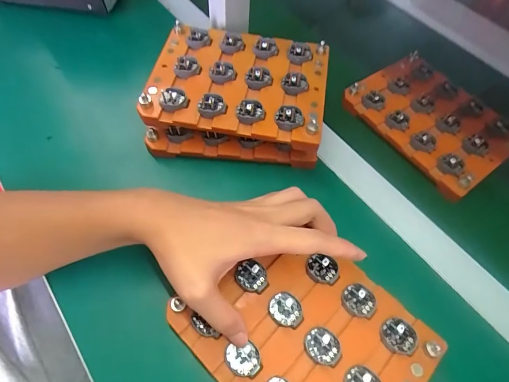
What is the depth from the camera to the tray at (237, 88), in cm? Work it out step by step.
Edges: (146, 81), (324, 107)
True size parallel to the image plane ≈ 19.3 cm
Size in the image = √((324 - 146)² + (107 - 81)²) = 180 px
Focal length ≈ 340 px
Distance = focal length · true size / size in the image = 340 · 19.3 / 180 = 36.5 cm
